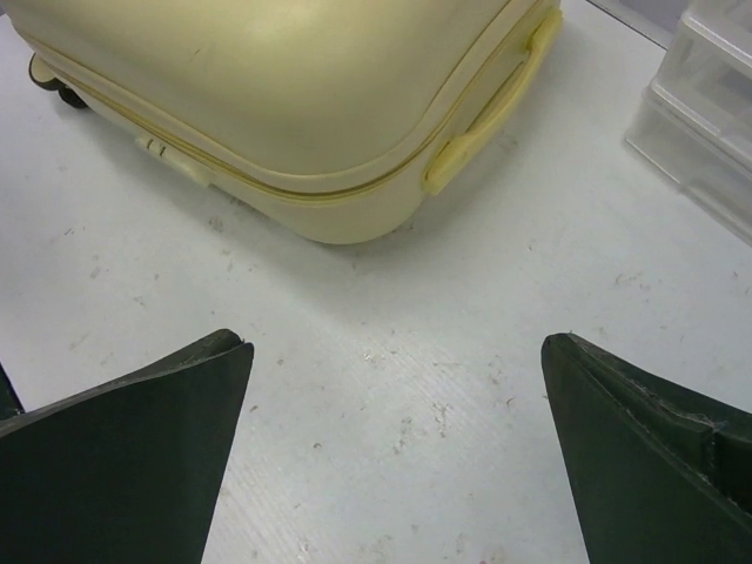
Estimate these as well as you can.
the luggage forward offset from the jaw tips along the approach axis (cm): 18.0
the luggage left/right of gripper: left
